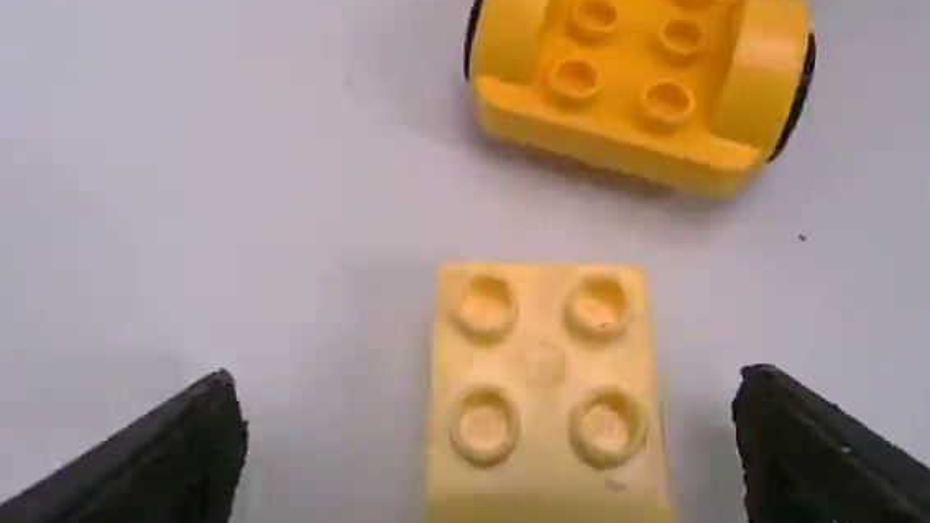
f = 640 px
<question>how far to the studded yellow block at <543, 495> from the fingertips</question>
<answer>I'd put it at 0.016 metres.</answer>
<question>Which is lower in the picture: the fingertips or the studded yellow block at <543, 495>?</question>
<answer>The studded yellow block at <543, 495> is lower in the picture.</answer>
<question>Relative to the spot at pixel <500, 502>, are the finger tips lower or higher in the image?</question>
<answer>The finger tips are higher in the image.</answer>
